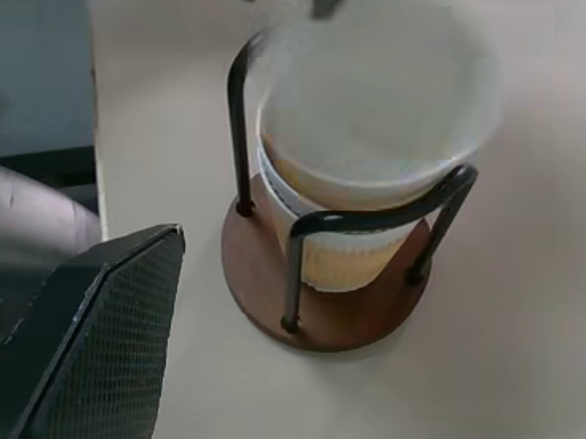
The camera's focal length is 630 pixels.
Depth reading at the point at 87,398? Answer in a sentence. The z-distance from the camera to the point at 87,398 is 7 centimeters.
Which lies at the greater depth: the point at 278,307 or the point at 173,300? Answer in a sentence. When the point at 278,307 and the point at 173,300 are compared by camera distance, the farther is the point at 278,307.
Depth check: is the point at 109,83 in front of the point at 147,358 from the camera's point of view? no
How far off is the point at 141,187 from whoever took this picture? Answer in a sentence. From the lens, the point at 141,187 is about 33 centimeters away.
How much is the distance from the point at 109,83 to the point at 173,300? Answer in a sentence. As the crow flies, the point at 109,83 to the point at 173,300 is 28 centimeters.
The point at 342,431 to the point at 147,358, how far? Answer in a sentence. The actual distance between the point at 342,431 and the point at 147,358 is close to 21 centimeters.
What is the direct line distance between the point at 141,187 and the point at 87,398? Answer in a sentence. From the point at 141,187 to the point at 87,398 it is 27 centimeters.
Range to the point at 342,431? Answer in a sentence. The point at 342,431 has a depth from the camera of 28 centimeters.
